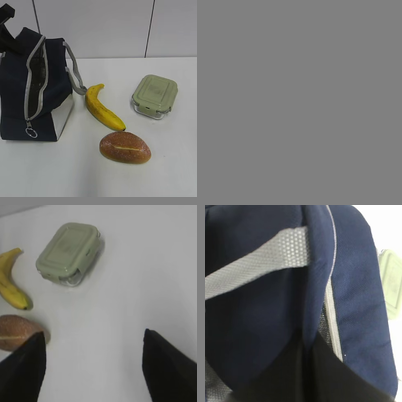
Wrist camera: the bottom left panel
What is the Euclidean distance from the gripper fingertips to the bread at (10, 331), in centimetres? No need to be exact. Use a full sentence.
The separation between the fingertips and the bread at (10, 331) measures 29 centimetres.
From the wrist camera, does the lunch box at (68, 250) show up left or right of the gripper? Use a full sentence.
To grasp the lunch box at (68, 250), the jaws have to slide left.
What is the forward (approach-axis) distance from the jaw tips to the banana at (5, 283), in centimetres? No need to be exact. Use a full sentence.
Moving straight along its axis, the tool tip reaches the level of the banana at (5, 283) after 35 centimetres.
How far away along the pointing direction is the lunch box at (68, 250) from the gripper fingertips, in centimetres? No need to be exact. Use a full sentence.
To be level with the lunch box at (68, 250), the gripper must still advance 34 centimetres.
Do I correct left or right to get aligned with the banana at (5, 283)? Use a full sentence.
Aligning the TCP with the banana at (5, 283) requires a shift to the left.
